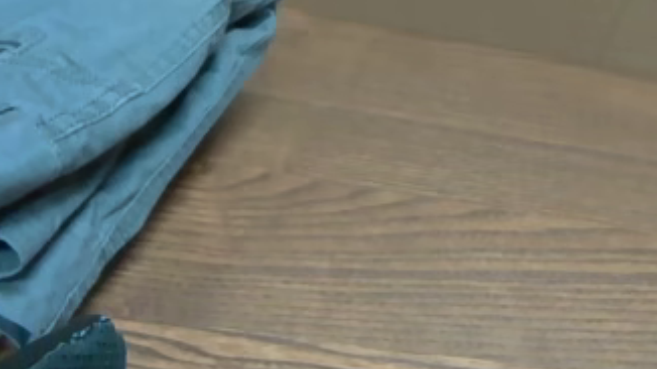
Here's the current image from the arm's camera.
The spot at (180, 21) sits 33.7 cm from the camera.
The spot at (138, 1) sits 35.1 cm from the camera.
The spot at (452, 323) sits 32.2 cm from the camera.
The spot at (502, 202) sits 40.5 cm from the camera.
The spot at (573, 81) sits 55.9 cm from the camera.
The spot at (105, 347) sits 10.0 cm from the camera.
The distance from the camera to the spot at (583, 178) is 43.8 cm.
